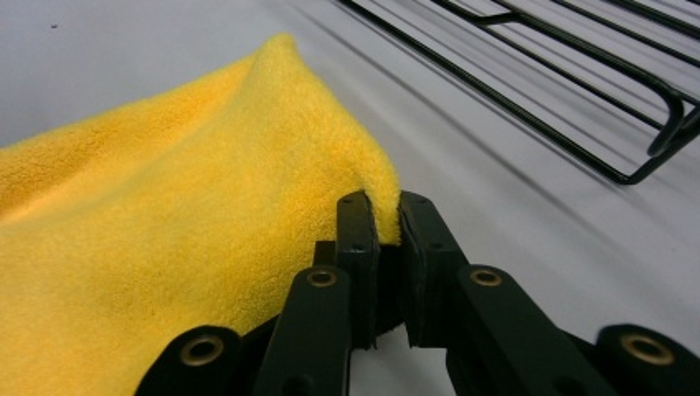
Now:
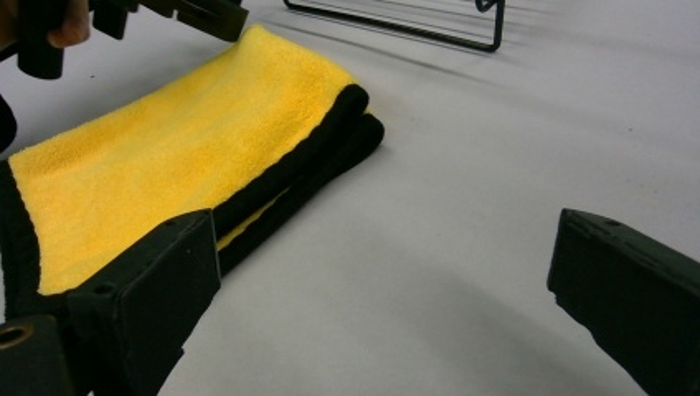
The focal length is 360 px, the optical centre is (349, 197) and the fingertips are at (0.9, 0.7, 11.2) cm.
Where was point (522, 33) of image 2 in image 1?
[677, 167]
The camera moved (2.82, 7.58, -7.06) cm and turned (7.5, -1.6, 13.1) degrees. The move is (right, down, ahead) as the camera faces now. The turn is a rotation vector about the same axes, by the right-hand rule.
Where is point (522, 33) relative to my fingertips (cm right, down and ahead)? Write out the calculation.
Match in image 1: (677, 167)
Lens distortion: small
With the camera's turn undone = (677, 167) rotated by (-7.5, 1.6, -13.1) degrees = (680, 138)
Parallax in x = 680 - 522 = 158 px
Pixels from centre = 680 - 349 = 331 px
Depth = (focal length · move right - pixels from centre · move ahead) / parallax = (360 · 2.82 - 331 · (-7.06)) / 158 = (1015.2 - (-2336.86)) / 158 = 3352.06 / 158 = 21.2 cm
Right of the camera = (x - centre x) · depth / focal length = (522 - 349) · 21.2 / 360 = 10.2 cm
Down from the camera = (y - centre y) · depth / focal length = (33 - 197) · 21.2 / 360 = -9.7 cm
From the fingertips = (right, down, depth) - fingertips = (10.2, -9.7, 21.2) - (0.9, 0.7, 11.2) = (9.3, -10.4, 10.0) cm
Between the fingers? no
